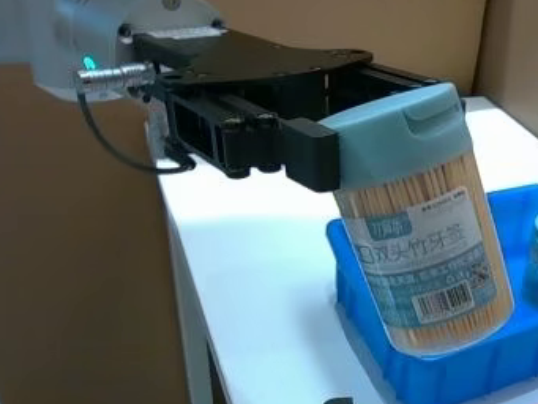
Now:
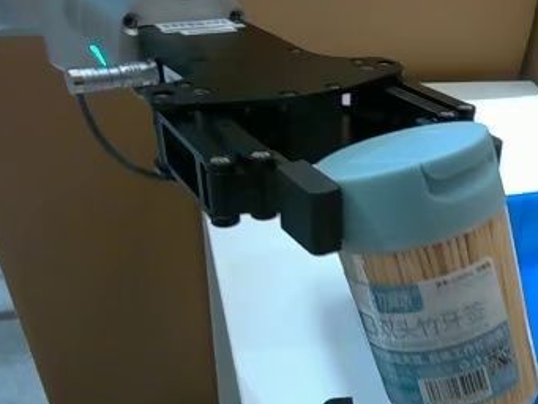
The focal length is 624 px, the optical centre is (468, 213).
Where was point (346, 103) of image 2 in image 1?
[326, 86]
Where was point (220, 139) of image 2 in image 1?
[228, 107]
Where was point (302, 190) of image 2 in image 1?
[305, 136]
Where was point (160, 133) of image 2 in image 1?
[171, 111]
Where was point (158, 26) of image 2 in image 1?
[150, 33]
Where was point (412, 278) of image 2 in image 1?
[401, 205]
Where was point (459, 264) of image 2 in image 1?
[439, 191]
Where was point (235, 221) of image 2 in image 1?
[247, 174]
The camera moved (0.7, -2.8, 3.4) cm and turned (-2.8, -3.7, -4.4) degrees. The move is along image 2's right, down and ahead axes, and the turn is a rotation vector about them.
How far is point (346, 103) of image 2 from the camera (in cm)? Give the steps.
Match in image 1: (326, 86)
Lens distortion: small
Without the rotation = (326, 86) rotated by (2.8, 3.7, 4.4) degrees = (378, 47)
Disparity in y = 47 - 103 = -56 px
Pixels from centre = 47 - 213 = -166 px
Depth = (focal length * move down - pixels from centre * move ahead) / disparity = (624 * (-2.8) - (-166) * 3.4) / (-56) = (-1747.2 - (-564.4)) / (-56) = -1182.8 / (-56) = 21.1 cm
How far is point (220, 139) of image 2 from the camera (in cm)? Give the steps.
Match in image 1: (228, 107)
Lens distortion: small
Without the rotation = (228, 107) rotated by (2.8, 3.7, 4.4) degrees = (281, 62)
Disparity in y = 62 - 139 = -77 px
Pixels from centre = 62 - 213 = -151 px
Depth = (focal length * move down - pixels from centre * move ahead) / disparity = (624 * (-2.8) - (-151) * 3.4) / (-77) = (-1747.2 - (-513.4)) / (-77) = -1233.8 / (-77) = 16.0 cm
